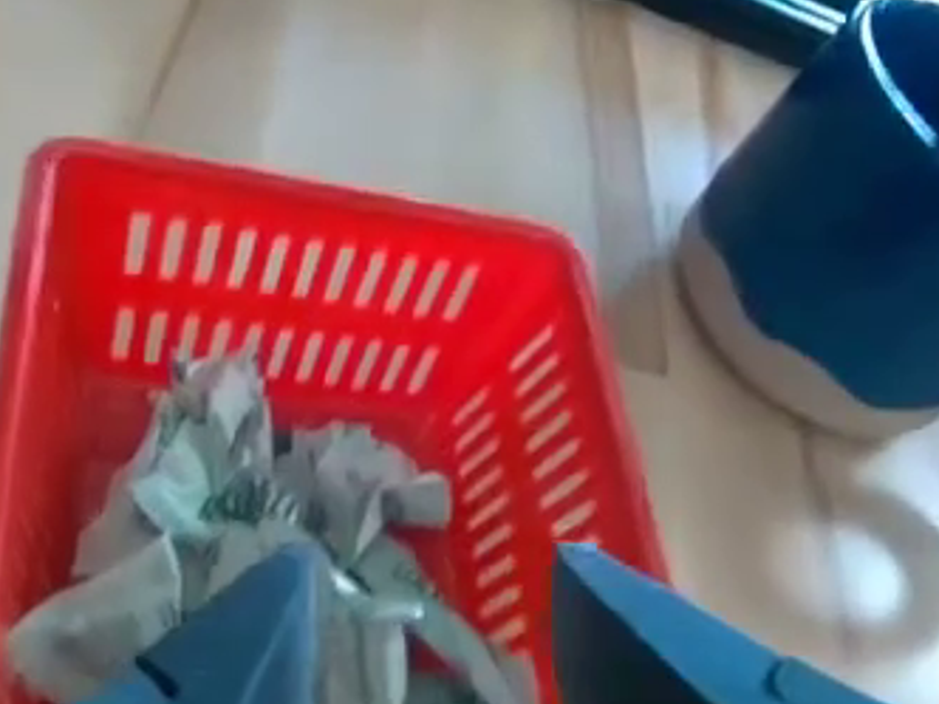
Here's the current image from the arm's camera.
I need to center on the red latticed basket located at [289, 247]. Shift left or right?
Going by the photo, left.
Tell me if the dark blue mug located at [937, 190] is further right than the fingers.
Yes.
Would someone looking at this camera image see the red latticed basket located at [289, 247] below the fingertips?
No.
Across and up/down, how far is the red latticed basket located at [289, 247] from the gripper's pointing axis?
You'd move 1 inch left and 1 inch up.
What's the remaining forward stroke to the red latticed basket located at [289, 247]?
4 inches ahead.
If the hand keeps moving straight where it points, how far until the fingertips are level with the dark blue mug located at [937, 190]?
Close to 5 inches.
